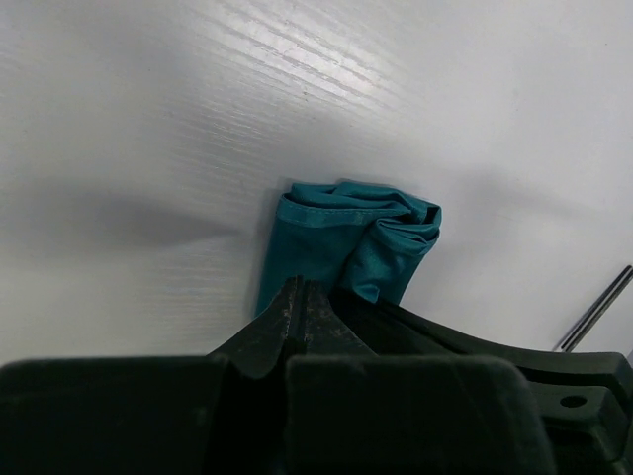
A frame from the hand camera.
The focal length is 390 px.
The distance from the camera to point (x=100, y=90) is 11.5 centimeters.
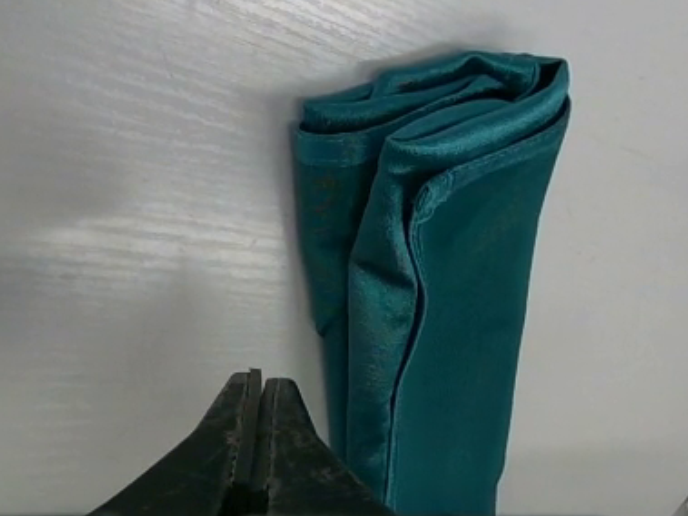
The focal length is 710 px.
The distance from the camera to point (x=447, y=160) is 18.2 centimeters.
